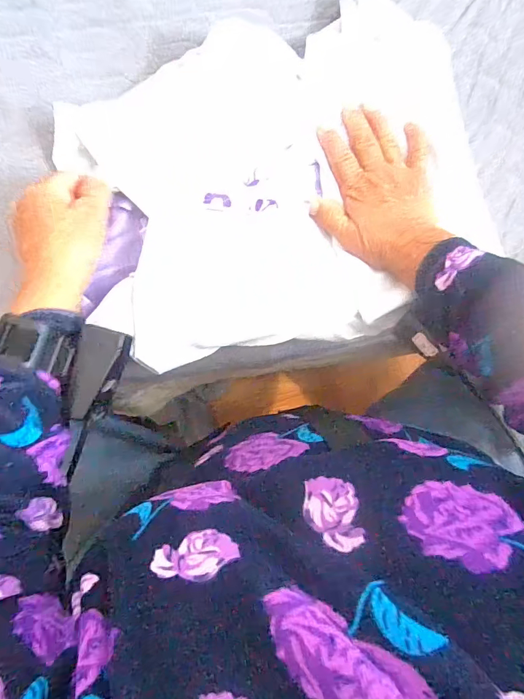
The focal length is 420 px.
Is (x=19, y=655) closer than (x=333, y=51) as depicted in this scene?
Yes

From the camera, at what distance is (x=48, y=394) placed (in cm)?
28.7

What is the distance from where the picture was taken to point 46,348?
0.293m

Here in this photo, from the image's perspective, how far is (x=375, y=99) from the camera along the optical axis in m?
0.407

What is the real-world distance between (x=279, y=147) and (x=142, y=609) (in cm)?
37.1

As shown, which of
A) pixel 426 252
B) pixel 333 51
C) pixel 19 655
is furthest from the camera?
pixel 333 51

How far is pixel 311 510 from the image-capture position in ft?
0.767

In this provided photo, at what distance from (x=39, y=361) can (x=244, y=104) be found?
0.285 meters

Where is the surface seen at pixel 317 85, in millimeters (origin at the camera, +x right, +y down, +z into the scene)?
(51, -247, 401)

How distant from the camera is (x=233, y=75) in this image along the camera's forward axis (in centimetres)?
38.2

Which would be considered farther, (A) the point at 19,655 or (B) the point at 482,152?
(B) the point at 482,152

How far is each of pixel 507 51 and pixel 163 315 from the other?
423 mm

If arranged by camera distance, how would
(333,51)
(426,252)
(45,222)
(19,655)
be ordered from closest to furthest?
(19,655) < (45,222) < (426,252) < (333,51)

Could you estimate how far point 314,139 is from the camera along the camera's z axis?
398 millimetres

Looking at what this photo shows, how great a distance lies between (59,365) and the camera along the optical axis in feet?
0.983

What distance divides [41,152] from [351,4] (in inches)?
12.61

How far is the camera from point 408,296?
374 millimetres

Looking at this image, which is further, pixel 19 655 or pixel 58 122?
pixel 58 122

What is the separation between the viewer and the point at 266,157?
38.7 cm

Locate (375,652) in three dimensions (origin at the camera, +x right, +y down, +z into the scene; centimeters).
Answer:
(4.2, 11.3, 15.5)

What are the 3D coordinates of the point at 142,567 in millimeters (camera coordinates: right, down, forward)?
(-65, 118, 223)

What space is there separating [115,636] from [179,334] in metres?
0.252
